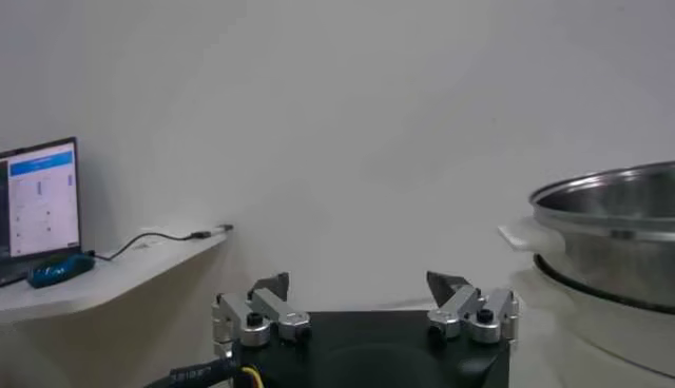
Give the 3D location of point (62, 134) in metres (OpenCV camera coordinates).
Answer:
(-0.577, -0.137, 0.724)

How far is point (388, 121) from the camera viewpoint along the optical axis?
25.38 inches

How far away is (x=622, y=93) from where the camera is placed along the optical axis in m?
0.584

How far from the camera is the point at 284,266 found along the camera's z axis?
704 millimetres

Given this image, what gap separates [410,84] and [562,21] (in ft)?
0.886

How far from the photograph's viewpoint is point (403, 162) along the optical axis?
0.652 meters

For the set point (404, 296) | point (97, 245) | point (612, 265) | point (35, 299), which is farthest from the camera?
point (97, 245)

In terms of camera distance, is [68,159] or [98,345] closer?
[68,159]

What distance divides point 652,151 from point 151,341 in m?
1.034

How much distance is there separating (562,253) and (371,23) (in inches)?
19.63

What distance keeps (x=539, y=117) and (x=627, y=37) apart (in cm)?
17.8

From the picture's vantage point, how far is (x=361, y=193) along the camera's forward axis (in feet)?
2.191

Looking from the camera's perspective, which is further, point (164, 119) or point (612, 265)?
point (164, 119)

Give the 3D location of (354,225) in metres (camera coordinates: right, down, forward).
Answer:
(0.033, 0.049, 0.677)

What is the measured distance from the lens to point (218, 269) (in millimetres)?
719

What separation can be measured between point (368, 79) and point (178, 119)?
1.250 ft

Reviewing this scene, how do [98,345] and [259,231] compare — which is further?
[98,345]

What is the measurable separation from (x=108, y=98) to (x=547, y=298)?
820mm

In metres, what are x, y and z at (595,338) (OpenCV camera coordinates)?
(0.229, 0.124, 0.307)

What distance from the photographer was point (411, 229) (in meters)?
0.667

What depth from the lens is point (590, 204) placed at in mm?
445

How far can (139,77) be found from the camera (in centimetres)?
68.6

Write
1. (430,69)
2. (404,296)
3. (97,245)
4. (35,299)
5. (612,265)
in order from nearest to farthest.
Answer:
(612,265) → (35,299) → (430,69) → (404,296) → (97,245)
